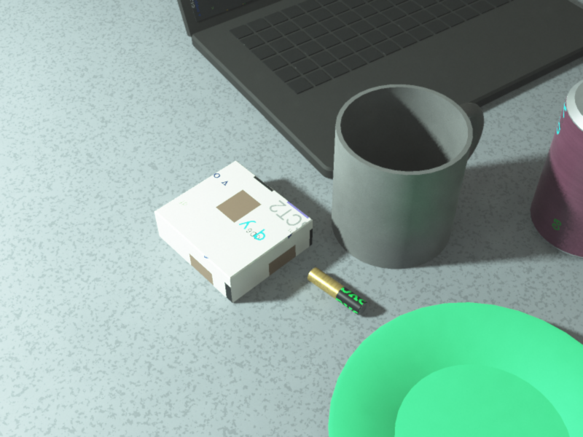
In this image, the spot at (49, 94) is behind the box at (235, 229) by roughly 14 centimetres.
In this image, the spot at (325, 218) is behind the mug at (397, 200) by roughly 8 centimetres.
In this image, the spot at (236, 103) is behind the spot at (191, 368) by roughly 17 centimetres.
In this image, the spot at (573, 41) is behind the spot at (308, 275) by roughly 17 centimetres.
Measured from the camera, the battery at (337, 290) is 50 centimetres away.
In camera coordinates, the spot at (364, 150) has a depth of 55 centimetres.
